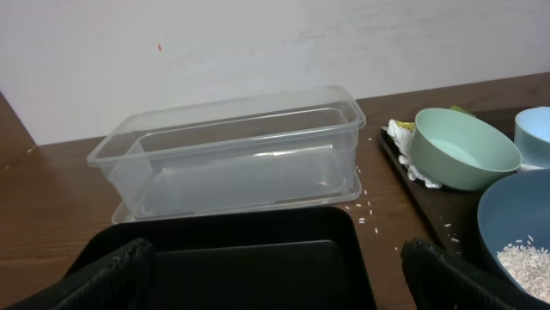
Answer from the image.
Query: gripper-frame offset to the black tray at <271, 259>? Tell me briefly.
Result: Shift 0.2 inches left, 5.7 inches down and 5.4 inches forward.
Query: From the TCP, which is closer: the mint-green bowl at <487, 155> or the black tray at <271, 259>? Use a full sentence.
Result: Of the mint-green bowl and the black tray at <271, 259>, the one with less distance to the fingertips is the black tray.
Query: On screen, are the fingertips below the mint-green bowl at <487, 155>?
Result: Yes.
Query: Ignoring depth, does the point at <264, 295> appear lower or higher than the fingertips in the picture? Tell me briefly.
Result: In the picture, the point at <264, 295> appears lower than the fingertips.
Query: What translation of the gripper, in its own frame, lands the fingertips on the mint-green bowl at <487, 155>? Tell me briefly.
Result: You'd move 10.4 inches right, 3.2 inches down and 9.5 inches forward.
